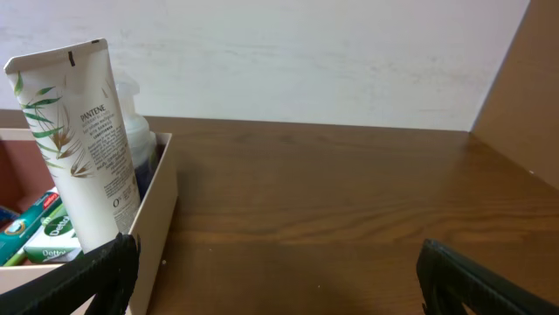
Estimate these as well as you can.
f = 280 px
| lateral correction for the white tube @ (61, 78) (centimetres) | left: 12 |
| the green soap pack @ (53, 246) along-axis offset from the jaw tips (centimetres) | 13 |
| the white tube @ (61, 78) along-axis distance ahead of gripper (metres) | 0.09 |
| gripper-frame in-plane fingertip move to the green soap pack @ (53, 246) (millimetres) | left: 208, down: 113 |
